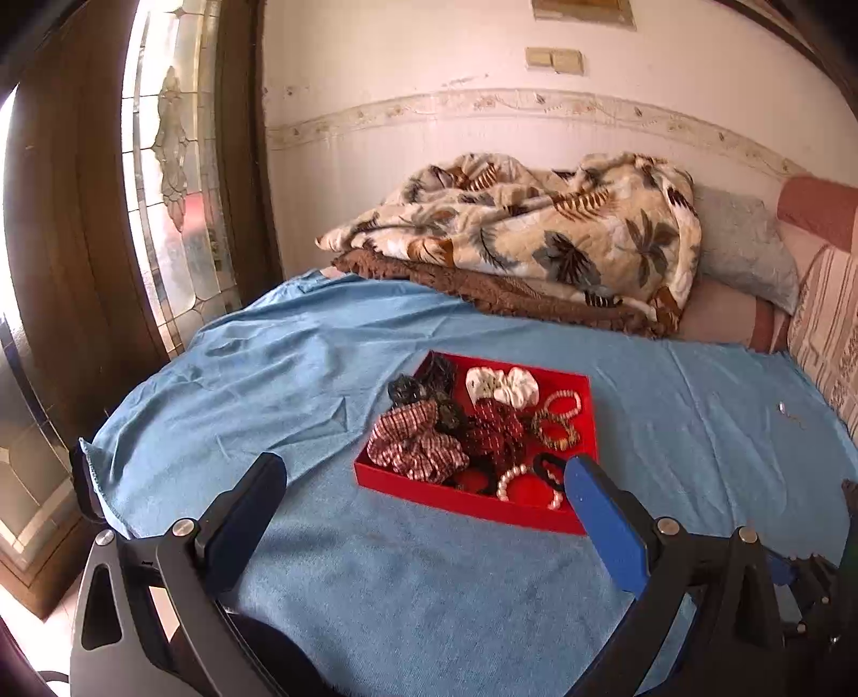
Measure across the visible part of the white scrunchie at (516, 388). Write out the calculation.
Real size ≈ 9.6 cm
Edges: (466, 388), (538, 388)
Apparent size = 538 − 466 = 72 px
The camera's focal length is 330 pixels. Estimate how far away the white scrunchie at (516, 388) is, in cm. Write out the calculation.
Depth = focal length × real size ÷ apparent size = 330 × 9.6 ÷ 72 = 44.0 cm
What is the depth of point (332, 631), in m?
0.186
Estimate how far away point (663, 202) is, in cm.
52.1
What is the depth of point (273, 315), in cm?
68.9
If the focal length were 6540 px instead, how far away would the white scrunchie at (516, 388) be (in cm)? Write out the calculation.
Depth = focal length × real size ÷ apparent size = 6540 × 9.6 ÷ 72 = 872.0 cm
